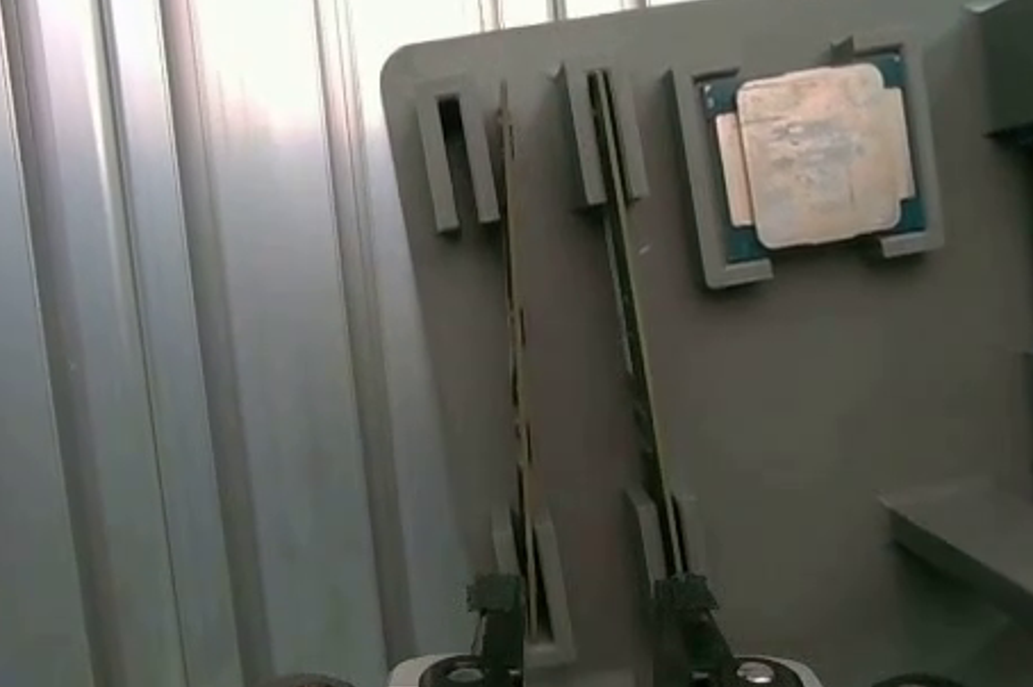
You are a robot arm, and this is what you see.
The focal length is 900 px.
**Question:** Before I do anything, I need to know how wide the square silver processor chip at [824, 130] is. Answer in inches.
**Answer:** approximately 1.7 inches

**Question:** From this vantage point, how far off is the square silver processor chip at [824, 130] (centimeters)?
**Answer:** approximately 22.7 centimeters

